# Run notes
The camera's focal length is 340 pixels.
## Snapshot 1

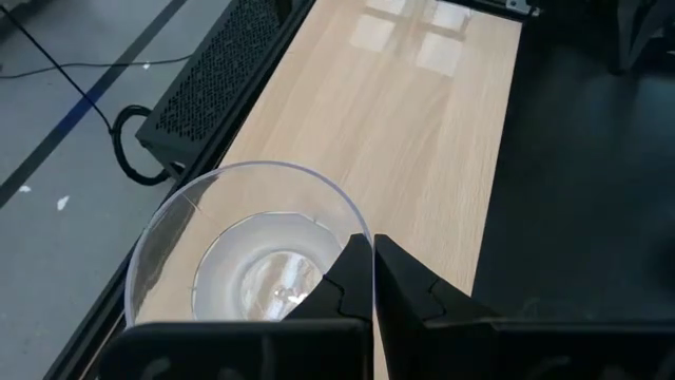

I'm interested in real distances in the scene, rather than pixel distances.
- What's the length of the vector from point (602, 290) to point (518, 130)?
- 21.5cm
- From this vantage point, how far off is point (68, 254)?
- 114.6cm
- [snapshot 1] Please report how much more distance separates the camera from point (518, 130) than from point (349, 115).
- 17.1cm
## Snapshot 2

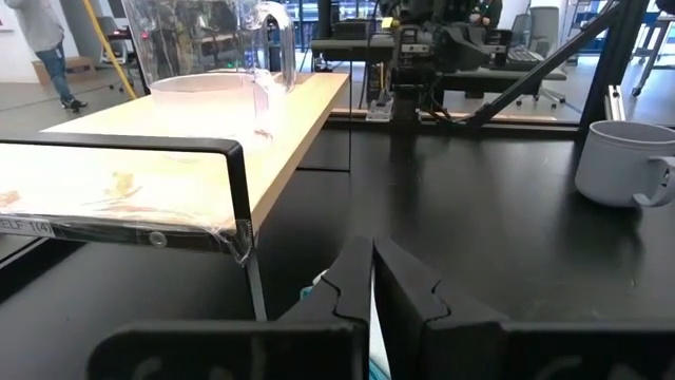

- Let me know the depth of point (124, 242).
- 14.2cm
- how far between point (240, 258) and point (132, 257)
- 28.6cm
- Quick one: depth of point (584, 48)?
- 60.5cm
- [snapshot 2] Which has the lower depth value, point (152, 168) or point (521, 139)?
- Point (152, 168)
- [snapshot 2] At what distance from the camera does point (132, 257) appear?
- 35.4cm
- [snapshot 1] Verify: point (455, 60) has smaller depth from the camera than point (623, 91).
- Yes
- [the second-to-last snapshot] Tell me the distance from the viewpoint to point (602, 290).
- 36.9cm
